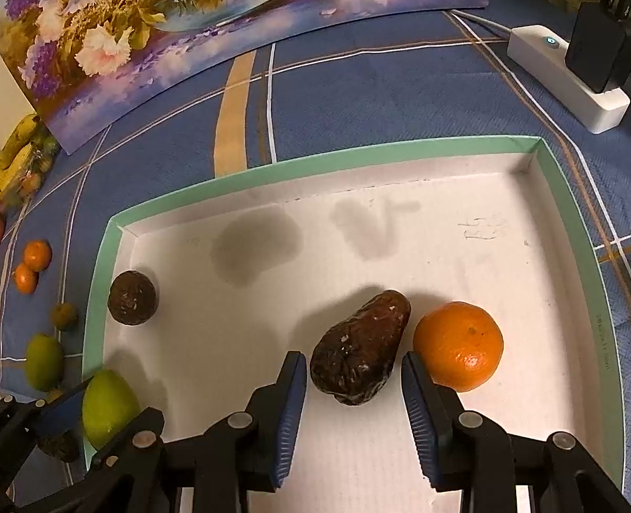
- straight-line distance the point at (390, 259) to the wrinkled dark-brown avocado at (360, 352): 0.061 meters.
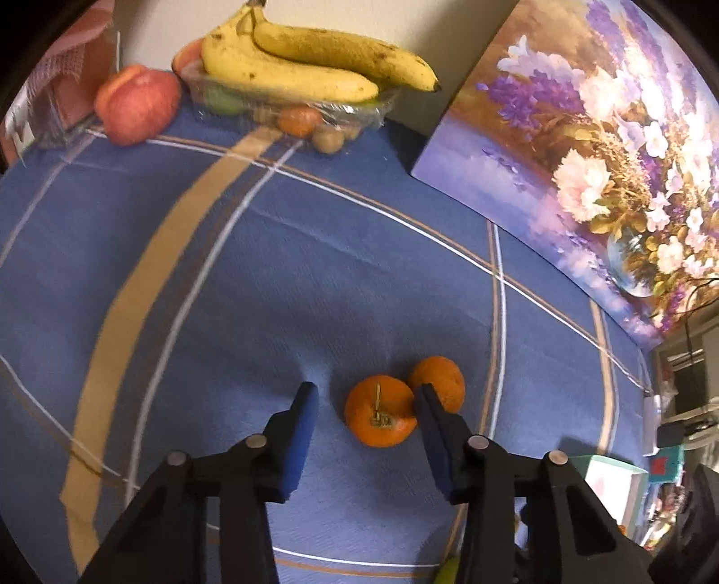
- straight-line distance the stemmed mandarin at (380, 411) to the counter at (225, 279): 0.105 meters.
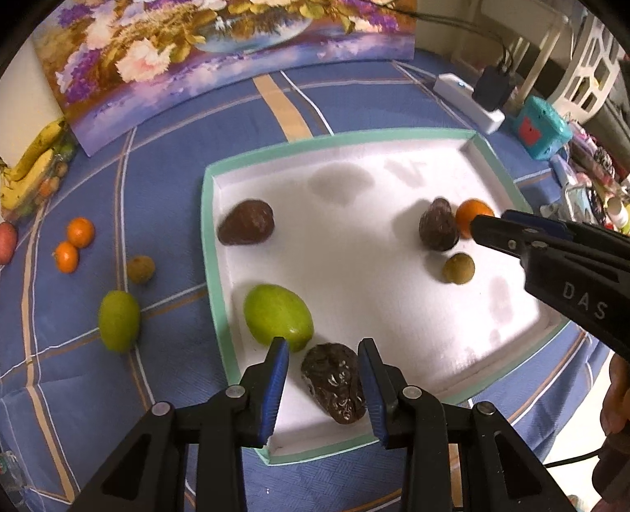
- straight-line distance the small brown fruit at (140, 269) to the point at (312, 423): 0.179 meters.
